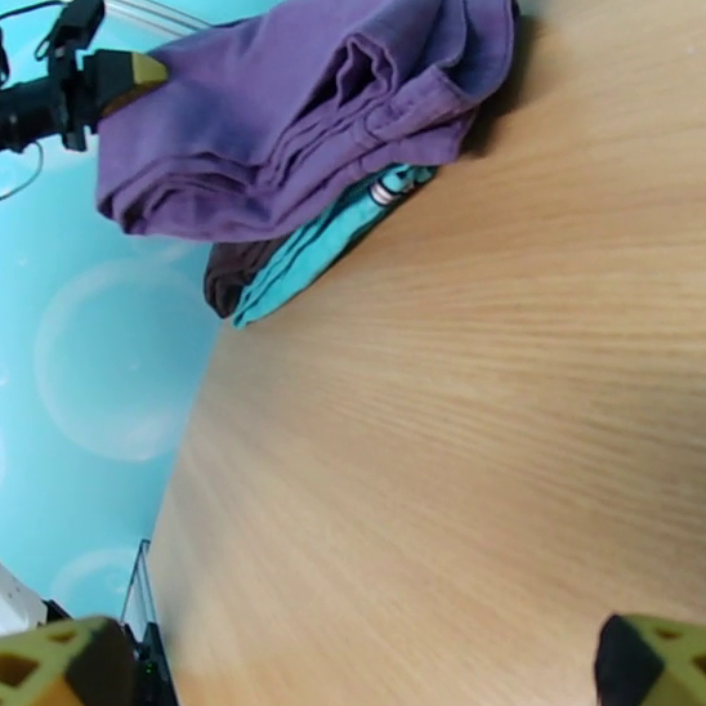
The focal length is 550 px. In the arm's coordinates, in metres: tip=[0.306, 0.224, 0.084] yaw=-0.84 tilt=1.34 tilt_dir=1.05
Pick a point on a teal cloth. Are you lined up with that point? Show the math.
Teal cloth: pixel (313, 248)
Spot straight below the gripper: (590, 668)
Offset right in the picture ~ -0.124 m
Offset up in the picture ~ 0.299 m
Picture right, in the arm's axes = (cos(yaw), sin(yaw)) = (cos(-0.84), sin(-0.84)) = (0.667, -0.745)
Picture up, in the arm's axes = (-sin(yaw), cos(yaw)) = (0.745, 0.667)
Move = offset right * picture right + offset up * picture up = -0.124 * (0.667, -0.745) + 0.299 * (0.745, 0.667) = (0.140, 0.292) m
New position = tip + move = (0.306, 0.224) + (0.140, 0.292) = (0.446, 0.516) m
Length of the move = sqrt(0.140**2 + 0.292**2) = 0.324 m
Lined up (within 0.02 m)? 0.324 >= 0.02, so no
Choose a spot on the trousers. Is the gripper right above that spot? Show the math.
Trousers: pixel (313, 97)
Spot straight below the gripper: (590, 668)
Offset right in the picture ~ -0.031 m
Offset up in the picture ~ 0.310 m
Picture right, in the arm's axes = (cos(yaw), sin(yaw)) = (cos(-0.84), sin(-0.84)) = (0.667, -0.745)
Picture up, in the arm's axes = (-sin(yaw), cos(yaw)) = (0.745, 0.667)
Move = offset right * picture right + offset up * picture up = -0.031 * (0.667, -0.745) + 0.310 * (0.745, 0.667) = (0.210, 0.230) m
New position = tip + move = (0.306, 0.224) + (0.210, 0.230) = (0.516, 0.454) m
Length of the move = sqrt(0.210**2 + 0.230**2) = 0.311 m
Lined up (within 0.02 m)? 0.311 >= 0.02, so no
